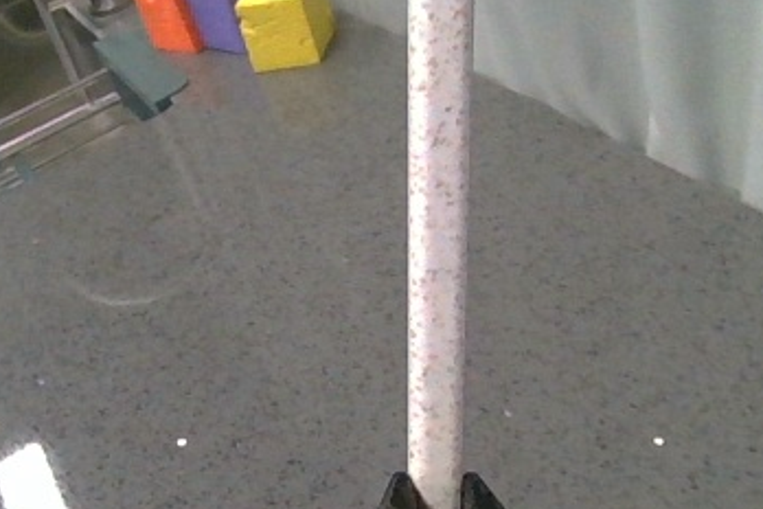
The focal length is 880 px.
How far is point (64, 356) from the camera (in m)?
0.521
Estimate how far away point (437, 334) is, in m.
0.089
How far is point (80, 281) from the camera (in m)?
0.576
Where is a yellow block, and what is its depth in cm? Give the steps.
Position in the image: (283, 7)
Endpoints: (242, 29), (329, 7)
Span in the image = √((329 − 242)² + (29 − 7)²) = 90 px
Actual span ≈ 7.4 cm
Depth = focal length × actual span / span in the image = 880 × 7.4 / 90 = 72.4 cm
